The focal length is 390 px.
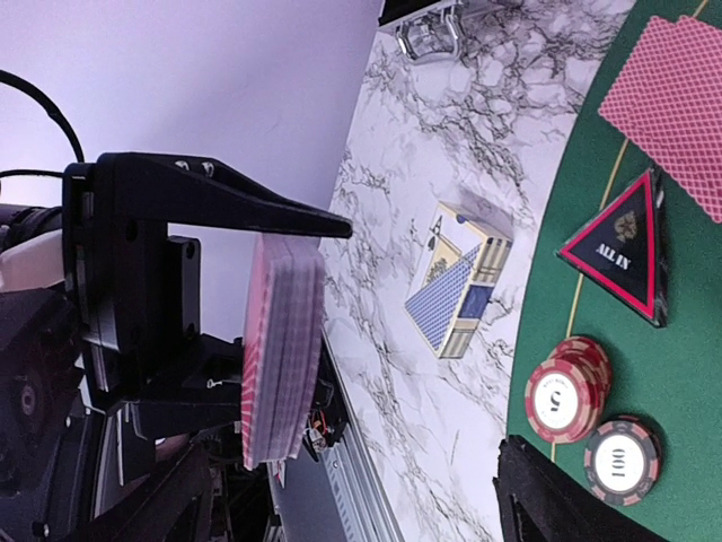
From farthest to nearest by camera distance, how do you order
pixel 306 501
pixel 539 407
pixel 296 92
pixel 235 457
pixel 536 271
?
pixel 235 457 → pixel 306 501 → pixel 296 92 → pixel 536 271 → pixel 539 407

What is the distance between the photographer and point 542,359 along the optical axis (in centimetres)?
18.9

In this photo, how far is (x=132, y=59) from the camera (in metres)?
0.43

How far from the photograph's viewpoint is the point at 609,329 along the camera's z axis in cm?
15.1

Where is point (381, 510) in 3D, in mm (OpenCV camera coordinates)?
(30, 238, 330)

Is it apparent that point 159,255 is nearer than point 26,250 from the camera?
No

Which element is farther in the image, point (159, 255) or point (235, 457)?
point (235, 457)

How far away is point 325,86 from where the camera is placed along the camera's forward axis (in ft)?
1.73

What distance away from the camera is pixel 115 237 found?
11.1 cm

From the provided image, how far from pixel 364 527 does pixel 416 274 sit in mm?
288

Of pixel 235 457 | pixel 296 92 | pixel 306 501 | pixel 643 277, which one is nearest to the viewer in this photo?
pixel 643 277

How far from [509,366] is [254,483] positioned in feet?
11.04

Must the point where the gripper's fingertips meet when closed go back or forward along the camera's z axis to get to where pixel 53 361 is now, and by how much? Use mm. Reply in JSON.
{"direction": "back", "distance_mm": 18}

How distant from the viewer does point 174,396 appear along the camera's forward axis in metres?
0.13

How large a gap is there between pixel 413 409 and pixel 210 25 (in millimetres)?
528

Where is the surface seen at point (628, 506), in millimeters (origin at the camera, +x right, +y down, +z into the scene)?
(124, 106, 120)

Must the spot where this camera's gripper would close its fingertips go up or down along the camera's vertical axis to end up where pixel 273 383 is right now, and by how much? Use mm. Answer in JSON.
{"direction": "up", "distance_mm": 23}

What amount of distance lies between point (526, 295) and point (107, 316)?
8.07 inches

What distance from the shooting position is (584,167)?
0.17 meters

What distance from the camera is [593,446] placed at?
14.1 centimetres

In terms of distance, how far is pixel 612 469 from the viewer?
0.13 metres

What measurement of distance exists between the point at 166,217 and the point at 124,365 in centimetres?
7.1

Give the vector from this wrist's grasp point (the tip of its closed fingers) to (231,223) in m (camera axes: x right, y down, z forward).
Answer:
(-0.039, -0.066, 0.024)

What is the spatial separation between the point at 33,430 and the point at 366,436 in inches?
14.29

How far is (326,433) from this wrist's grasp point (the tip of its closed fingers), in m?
0.40

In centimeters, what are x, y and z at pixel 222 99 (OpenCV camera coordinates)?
(-18.3, -23.9, 49.9)

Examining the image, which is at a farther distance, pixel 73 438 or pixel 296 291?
pixel 73 438
